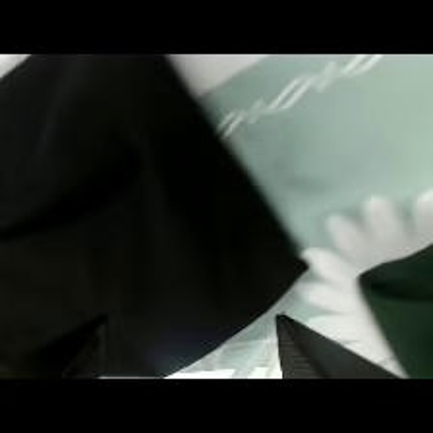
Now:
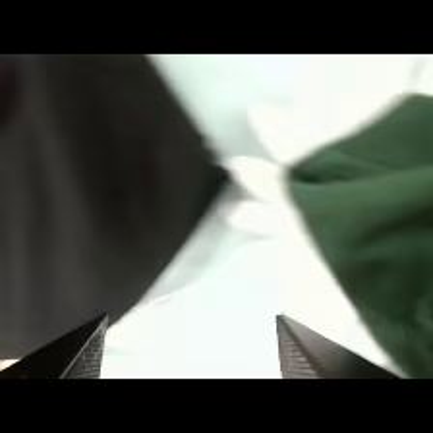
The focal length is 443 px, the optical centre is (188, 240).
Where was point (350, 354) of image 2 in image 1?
on the gripper
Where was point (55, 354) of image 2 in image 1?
on the gripper
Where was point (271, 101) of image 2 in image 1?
[336, 212]
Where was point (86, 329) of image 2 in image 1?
on the gripper
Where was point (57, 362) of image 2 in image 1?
on the gripper
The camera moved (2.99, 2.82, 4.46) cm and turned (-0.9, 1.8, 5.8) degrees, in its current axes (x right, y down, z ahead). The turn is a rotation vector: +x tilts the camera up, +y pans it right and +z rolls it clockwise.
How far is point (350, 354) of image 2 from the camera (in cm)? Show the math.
Match in image 1: it moves with the camera, so can't triangulate
Estimated depth ≈ 14.9 cm
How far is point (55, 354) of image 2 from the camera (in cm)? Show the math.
Match in image 1: it moves with the camera, so can't triangulate
Estimated depth ≈ 14.7 cm
